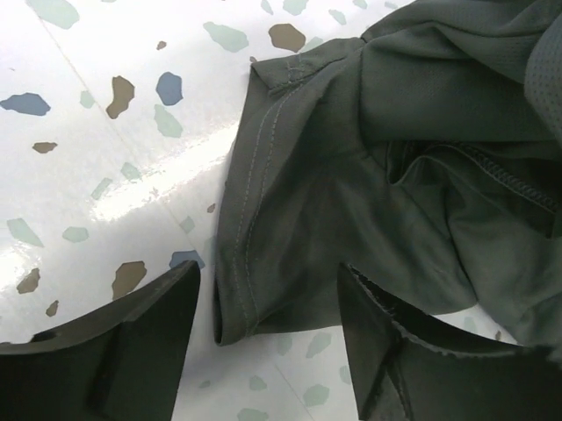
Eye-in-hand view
In camera coordinates, the point at x=162, y=331 has a depth of 4 inches.
Relative to the camera, the point at x=207, y=329 sits at a depth of 6 inches.
From the lens, the point at x=326, y=201 is about 7 inches away.
